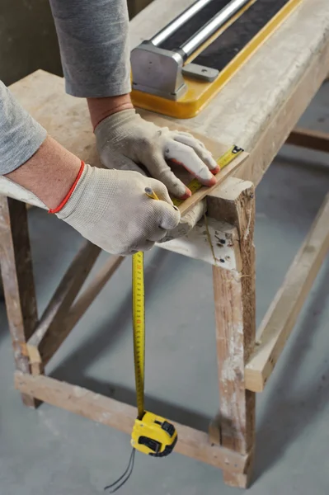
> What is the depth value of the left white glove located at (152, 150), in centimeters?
Approximately 139.9 cm.
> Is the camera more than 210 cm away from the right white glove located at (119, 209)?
Nope.
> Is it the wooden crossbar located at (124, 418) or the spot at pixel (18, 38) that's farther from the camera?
The spot at pixel (18, 38).
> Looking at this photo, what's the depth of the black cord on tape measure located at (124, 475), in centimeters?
Approximately 177.9 cm.
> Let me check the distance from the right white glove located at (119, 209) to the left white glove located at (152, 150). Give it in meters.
Approximately 0.140 m.
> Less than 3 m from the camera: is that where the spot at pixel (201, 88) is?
Yep.
